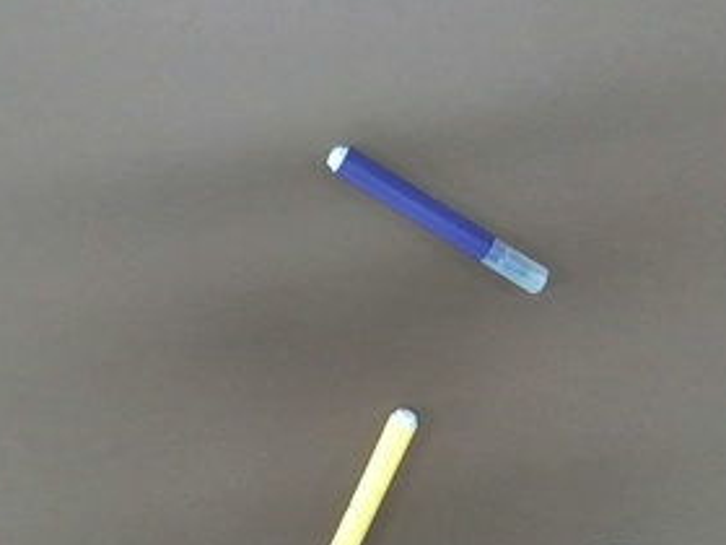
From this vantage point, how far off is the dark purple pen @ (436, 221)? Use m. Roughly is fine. 0.53 m
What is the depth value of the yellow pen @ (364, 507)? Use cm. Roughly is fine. 58 cm
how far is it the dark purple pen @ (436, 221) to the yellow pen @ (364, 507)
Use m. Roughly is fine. 0.17 m
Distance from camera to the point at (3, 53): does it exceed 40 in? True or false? false
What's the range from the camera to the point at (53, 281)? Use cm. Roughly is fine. 55 cm
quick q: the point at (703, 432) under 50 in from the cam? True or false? true
